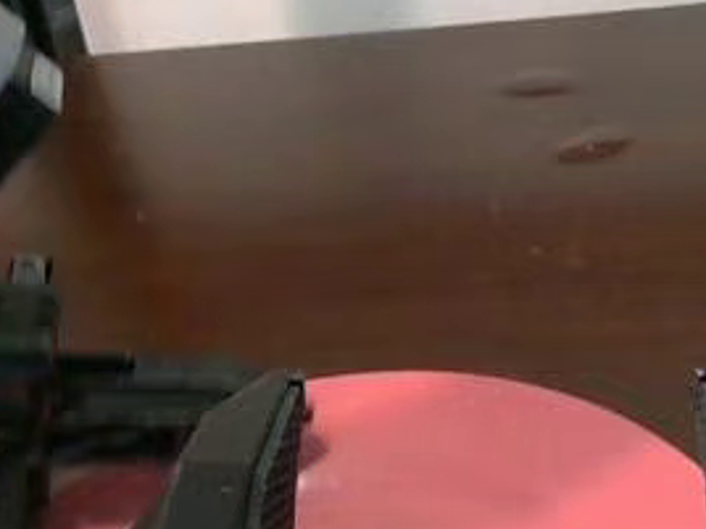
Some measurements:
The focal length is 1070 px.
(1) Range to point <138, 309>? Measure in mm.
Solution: 431 mm
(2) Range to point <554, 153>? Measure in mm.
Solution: 514 mm
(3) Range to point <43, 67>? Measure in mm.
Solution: 250 mm
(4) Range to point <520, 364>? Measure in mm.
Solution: 367 mm
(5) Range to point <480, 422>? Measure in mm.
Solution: 312 mm
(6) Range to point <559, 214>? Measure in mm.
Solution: 459 mm
